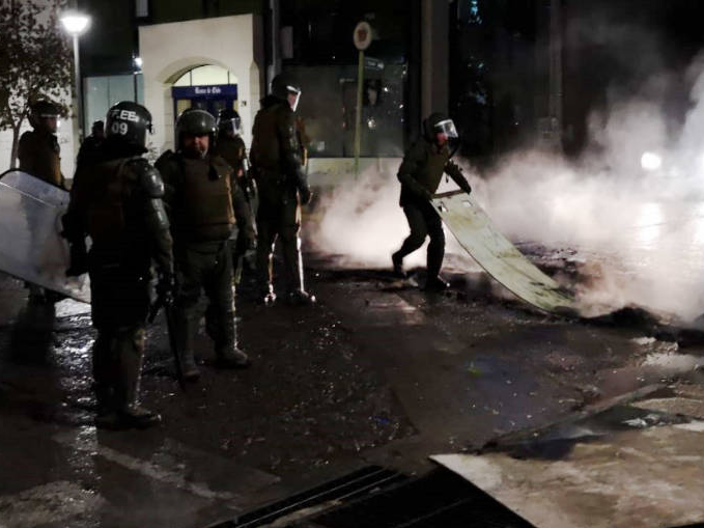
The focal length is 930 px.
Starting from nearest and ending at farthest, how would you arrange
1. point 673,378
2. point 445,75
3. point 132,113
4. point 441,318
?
1. point 132,113
2. point 673,378
3. point 441,318
4. point 445,75

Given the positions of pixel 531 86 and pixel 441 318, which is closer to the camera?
pixel 441 318

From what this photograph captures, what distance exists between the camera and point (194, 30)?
2478 centimetres

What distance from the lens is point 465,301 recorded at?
8.72 meters

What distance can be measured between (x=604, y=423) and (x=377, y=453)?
1.26 meters

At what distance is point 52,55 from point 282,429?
22909 millimetres

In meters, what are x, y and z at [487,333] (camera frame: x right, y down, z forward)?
(1.10, 0.56, 7.47)

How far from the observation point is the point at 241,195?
6.18 meters

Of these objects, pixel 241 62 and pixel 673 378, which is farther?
pixel 241 62

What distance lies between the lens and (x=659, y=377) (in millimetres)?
6240

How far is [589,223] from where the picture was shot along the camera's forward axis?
1517 cm

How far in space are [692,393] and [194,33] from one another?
21.3 metres

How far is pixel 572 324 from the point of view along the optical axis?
25.4 feet

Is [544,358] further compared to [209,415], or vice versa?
[544,358]

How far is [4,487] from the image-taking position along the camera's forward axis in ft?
14.4

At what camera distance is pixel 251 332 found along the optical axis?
7.46 meters

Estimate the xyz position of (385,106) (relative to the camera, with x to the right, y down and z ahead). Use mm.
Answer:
(807, -3825, 22422)

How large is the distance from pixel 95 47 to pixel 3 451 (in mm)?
25075

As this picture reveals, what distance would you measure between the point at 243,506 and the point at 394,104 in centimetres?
1881

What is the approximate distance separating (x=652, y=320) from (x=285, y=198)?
332 cm

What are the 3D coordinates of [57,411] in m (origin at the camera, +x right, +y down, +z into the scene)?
(-1.75, 0.87, 5.55)

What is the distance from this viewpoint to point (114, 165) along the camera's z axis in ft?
16.4

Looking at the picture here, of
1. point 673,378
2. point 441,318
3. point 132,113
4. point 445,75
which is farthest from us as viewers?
point 445,75
